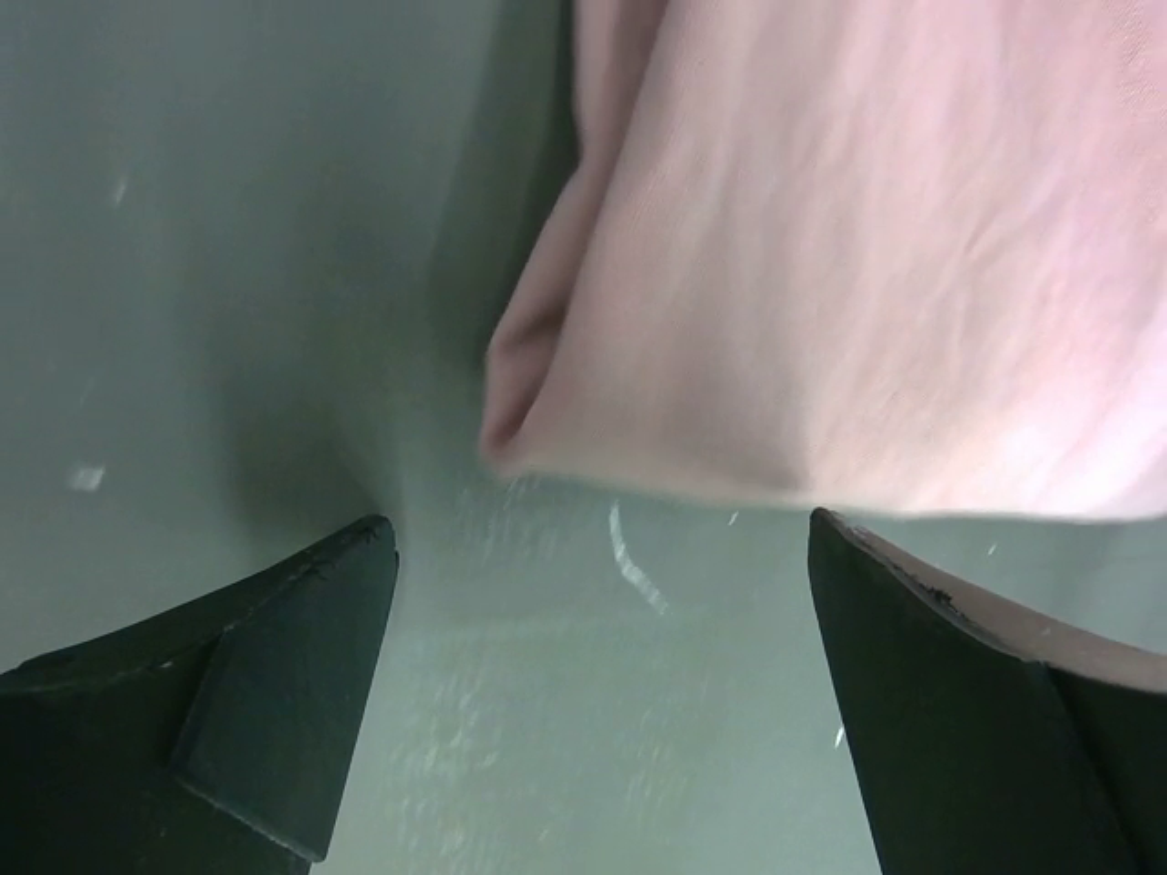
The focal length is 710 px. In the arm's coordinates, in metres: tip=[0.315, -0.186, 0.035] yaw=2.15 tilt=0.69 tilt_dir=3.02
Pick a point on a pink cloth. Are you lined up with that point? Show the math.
Pink cloth: at (848, 265)
Where the gripper would land if it went straight down: (553, 490)
Gap right in the image ≈ 0.042 m
Gap up in the image ≈ 0.054 m
Image right, in the arm's axes = (cos(yaw), sin(yaw)) = (cos(2.15), sin(2.15)) = (-0.547, 0.837)
Image up, in the arm's axes = (-sin(yaw), cos(yaw)) = (-0.837, -0.547)
Move = gap right · image right + gap up · image up = 0.042 · (-0.547, 0.837) + 0.054 · (-0.837, -0.547) = (-0.068, 0.006) m
Target = tip + move = (0.315, -0.186) + (-0.068, 0.006) = (0.247, -0.180) m
Distance to move = √((-0.068)² + 0.006²) = 0.068 m
Lined up (within 0.02 m)? 0.068 ≥ 0.02, so no
